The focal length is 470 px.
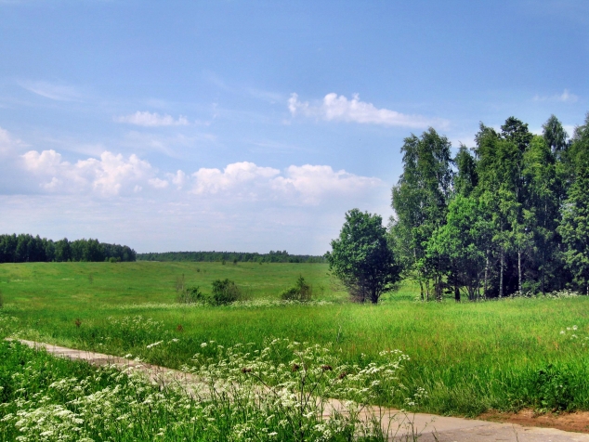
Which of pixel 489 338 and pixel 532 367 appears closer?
pixel 532 367

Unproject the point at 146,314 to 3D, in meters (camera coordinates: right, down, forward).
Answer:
(-9.05, 5.70, 28.89)

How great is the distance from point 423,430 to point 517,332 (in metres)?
10.2

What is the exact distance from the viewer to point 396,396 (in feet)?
27.6

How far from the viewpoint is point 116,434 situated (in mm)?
5535

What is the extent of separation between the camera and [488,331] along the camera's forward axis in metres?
15.8

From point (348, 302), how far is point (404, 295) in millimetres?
15094

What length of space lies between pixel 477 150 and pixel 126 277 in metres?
59.6

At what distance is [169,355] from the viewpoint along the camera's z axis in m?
13.6

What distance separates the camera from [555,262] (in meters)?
37.2

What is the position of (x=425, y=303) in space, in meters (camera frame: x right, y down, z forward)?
(8.48, 5.34, 30.75)

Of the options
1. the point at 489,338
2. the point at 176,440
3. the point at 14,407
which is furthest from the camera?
the point at 489,338

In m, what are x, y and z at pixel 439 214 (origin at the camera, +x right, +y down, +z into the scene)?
(12.84, -0.53, 41.78)

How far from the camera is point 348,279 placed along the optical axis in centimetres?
4400

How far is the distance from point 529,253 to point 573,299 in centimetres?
1155

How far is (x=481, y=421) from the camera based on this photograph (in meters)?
7.12

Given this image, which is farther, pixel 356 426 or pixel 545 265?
pixel 545 265

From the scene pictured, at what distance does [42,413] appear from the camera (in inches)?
190

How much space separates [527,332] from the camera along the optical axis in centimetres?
1501

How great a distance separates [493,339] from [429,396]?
6944 mm

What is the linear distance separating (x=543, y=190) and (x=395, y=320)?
23.8m

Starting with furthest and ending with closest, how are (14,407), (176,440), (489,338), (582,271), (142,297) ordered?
(142,297) → (582,271) → (489,338) → (14,407) → (176,440)
